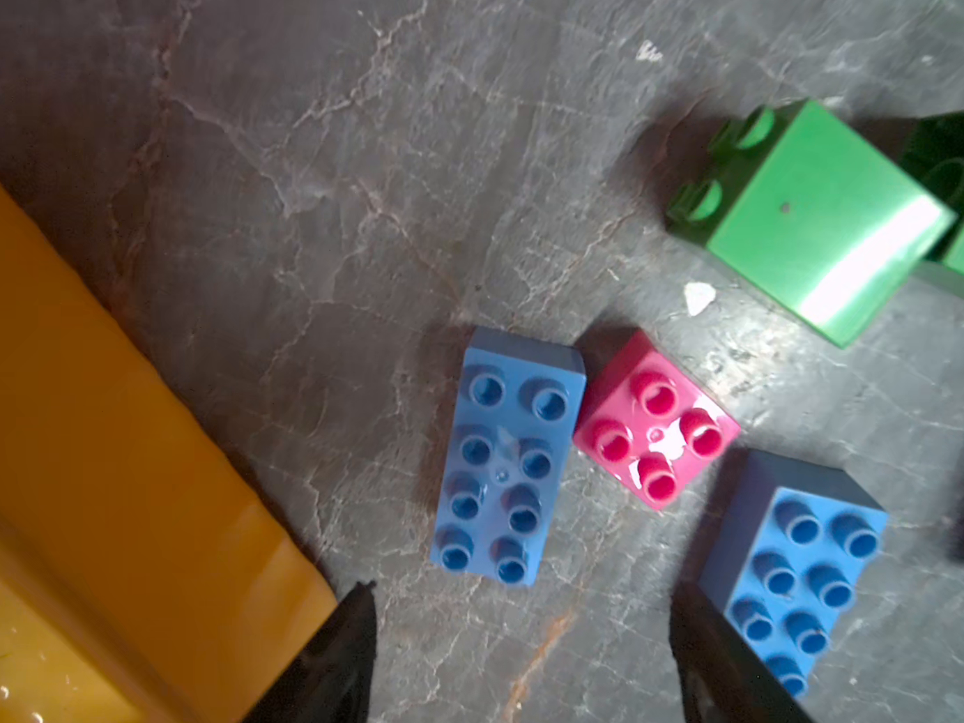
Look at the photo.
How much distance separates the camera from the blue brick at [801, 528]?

~129 millimeters

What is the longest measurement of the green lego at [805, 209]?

~49 millimeters

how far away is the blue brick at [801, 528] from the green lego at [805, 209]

~83 millimeters

